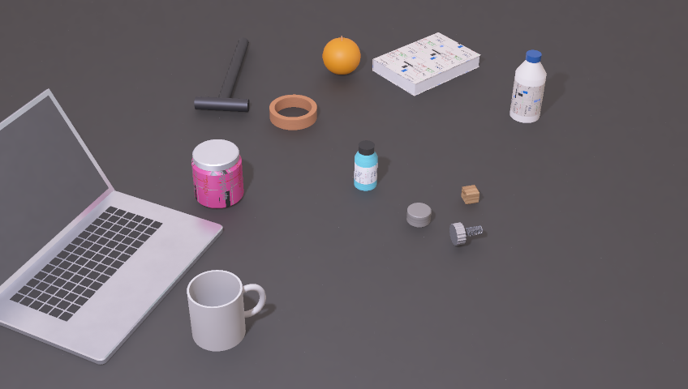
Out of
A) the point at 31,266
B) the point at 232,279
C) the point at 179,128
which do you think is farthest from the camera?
the point at 179,128

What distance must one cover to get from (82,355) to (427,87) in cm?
96.1

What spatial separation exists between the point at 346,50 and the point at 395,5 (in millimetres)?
380

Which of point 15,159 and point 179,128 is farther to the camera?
point 179,128

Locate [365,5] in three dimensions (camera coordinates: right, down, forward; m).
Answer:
(0.053, -0.470, 2.332)

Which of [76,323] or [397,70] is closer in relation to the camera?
[76,323]

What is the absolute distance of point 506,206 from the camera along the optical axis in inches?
66.95

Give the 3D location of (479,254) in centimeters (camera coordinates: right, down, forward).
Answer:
(22.9, 10.3, 159.4)

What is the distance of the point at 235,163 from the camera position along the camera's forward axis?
64.92 inches

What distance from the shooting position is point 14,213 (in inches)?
60.34

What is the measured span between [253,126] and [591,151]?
2.204ft

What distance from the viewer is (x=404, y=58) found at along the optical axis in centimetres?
206.2

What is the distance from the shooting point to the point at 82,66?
2081 millimetres

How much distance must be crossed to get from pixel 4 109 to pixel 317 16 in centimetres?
76.7

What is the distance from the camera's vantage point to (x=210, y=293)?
1.445 m

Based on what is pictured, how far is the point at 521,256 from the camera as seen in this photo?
5.223 feet

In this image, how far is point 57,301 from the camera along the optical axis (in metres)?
1.477
